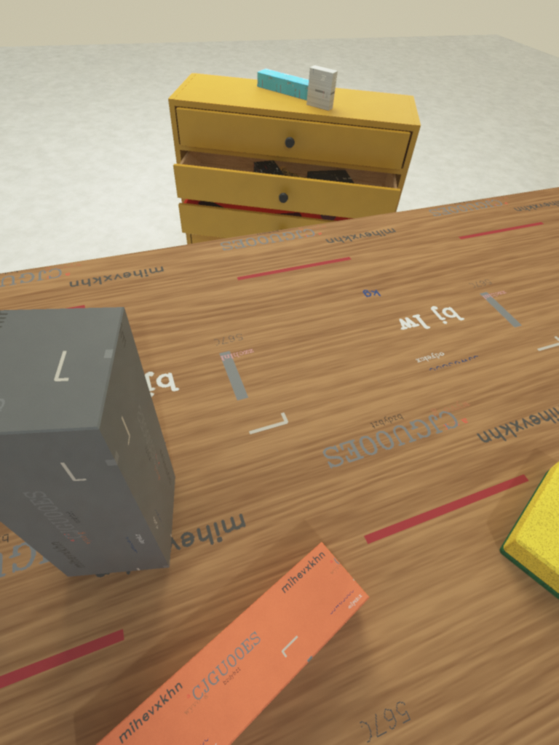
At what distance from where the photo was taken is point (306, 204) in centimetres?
122.2

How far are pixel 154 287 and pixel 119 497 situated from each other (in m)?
0.356

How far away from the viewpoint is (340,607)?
0.266 metres

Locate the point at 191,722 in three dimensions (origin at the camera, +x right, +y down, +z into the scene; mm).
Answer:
(-48, 190, 226)

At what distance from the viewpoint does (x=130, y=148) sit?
2.313 meters

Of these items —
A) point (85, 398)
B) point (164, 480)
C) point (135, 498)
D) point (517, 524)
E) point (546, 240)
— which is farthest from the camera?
point (546, 240)

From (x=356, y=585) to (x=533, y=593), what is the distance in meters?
0.146

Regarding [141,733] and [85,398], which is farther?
[141,733]

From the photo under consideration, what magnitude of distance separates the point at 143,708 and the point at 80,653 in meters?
0.071

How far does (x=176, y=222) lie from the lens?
1.846 metres

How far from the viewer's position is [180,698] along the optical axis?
23.2 cm

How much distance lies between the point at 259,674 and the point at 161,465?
0.465 feet

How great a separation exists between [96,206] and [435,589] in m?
2.066

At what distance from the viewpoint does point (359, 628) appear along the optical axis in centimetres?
29.1

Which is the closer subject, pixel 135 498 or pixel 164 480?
pixel 135 498

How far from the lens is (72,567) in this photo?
11.25 inches

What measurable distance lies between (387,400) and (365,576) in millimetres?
172

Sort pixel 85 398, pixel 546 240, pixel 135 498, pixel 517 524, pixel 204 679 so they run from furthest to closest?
1. pixel 546 240
2. pixel 517 524
3. pixel 204 679
4. pixel 135 498
5. pixel 85 398

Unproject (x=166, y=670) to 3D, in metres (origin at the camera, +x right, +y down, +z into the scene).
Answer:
(-0.073, 0.193, 0.269)

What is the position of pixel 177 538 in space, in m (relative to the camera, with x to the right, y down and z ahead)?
(-0.079, 0.129, 0.323)

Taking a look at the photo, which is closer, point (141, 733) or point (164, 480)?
point (141, 733)

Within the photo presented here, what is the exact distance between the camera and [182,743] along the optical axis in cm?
22.0

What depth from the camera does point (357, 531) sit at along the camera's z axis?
33.4 cm
